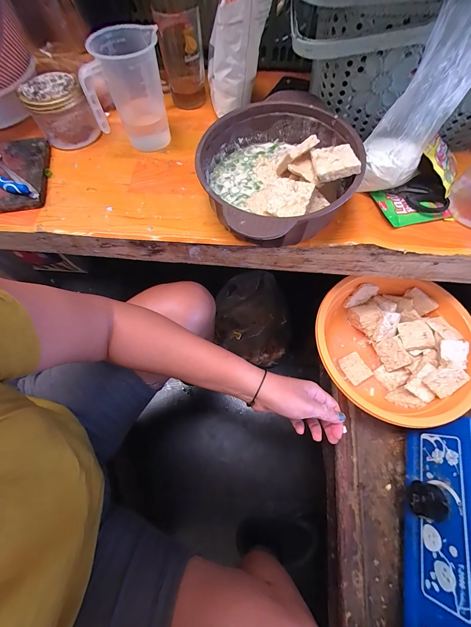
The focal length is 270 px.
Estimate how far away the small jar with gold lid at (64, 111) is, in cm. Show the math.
Opposite edges: (41, 73), (78, 149)
Real size ≈ 14.3 cm
Apparent size = sqrt((78 - 41)^2 + (149 - 73)^2) = 85 px
Distance from the camera = focal length * real size / apparent size = 270 * 14.3 / 85 = 45.4 cm
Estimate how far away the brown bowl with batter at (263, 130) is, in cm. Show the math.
Opposite edges: (194, 167), (365, 167)
Real size ≈ 22.9 cm
Apparent size = 365 - 194 = 171 px
Distance from the camera = focal length * real size / apparent size = 270 * 22.9 / 171 = 36.2 cm
